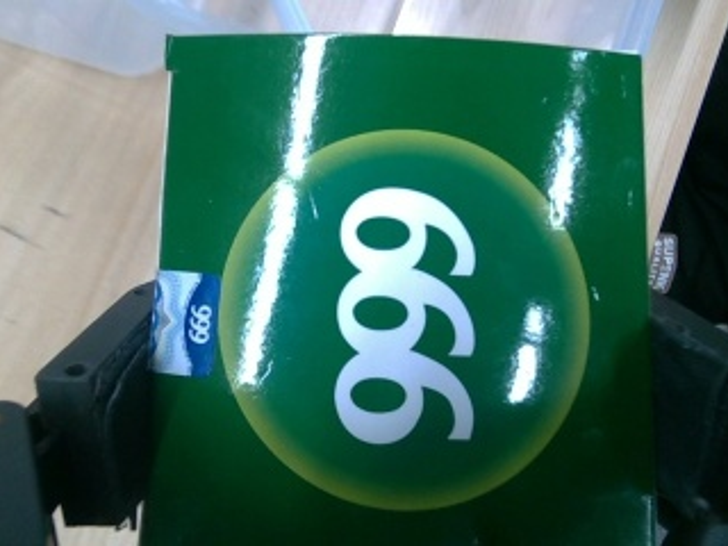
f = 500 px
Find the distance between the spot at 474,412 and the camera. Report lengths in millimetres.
73
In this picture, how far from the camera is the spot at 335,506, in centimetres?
7.2
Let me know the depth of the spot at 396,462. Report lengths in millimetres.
72
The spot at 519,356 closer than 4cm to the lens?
no
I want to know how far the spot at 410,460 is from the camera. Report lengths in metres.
0.072
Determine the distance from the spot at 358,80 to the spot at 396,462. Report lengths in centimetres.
5.7
